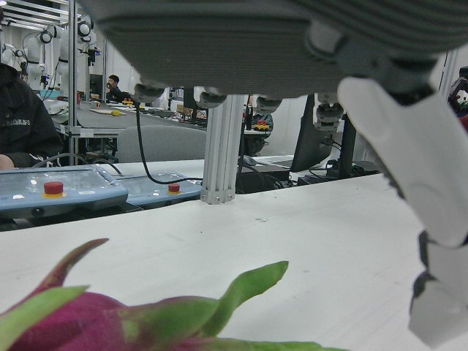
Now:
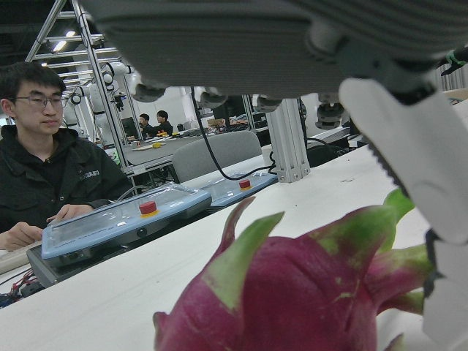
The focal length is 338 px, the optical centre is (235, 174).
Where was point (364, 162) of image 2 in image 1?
[288, 204]
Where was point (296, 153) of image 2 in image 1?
[225, 176]
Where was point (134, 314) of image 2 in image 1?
out of view
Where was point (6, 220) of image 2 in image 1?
out of view
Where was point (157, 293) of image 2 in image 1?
[8, 292]
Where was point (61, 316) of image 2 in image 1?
out of view
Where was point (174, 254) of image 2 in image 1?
[53, 249]
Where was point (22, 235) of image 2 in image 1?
out of view
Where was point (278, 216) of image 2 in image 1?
[77, 291]
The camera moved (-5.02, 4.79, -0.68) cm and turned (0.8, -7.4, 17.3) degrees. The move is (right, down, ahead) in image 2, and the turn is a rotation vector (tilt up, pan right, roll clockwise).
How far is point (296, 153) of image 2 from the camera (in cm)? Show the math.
In image 1: (225, 176)
Lens distortion: small
Corrected for the turn = (225, 176) rotated by (-0.8, 7.4, -17.3) degrees = (270, 177)
Shift in x = 270 - 296 = -26 px
Pixels from centre = 270 - 235 = 35 px
Depth = (focal length × move right - pixels from centre × move ahead) / shift = (338 × (-5.02) - 35 × (-0.68)) / (-26) = (-1696.76 - (-23.8)) / (-26) = -1672.96 / (-26) = 64.3 cm
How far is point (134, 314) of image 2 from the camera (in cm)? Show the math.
In image 1: out of view, so can't triangulate
Estimated depth ≈ 32.2 cm
